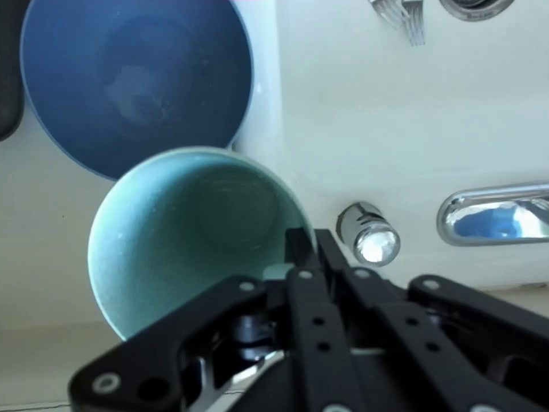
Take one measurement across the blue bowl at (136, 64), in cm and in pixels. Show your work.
Actual size ≈ 16.6 cm
Edge pixels: (26, 89), (250, 89)
Size in pixels = 250 - 26 = 224 px
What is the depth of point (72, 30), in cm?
34.4
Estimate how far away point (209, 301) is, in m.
0.112
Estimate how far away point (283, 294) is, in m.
0.125
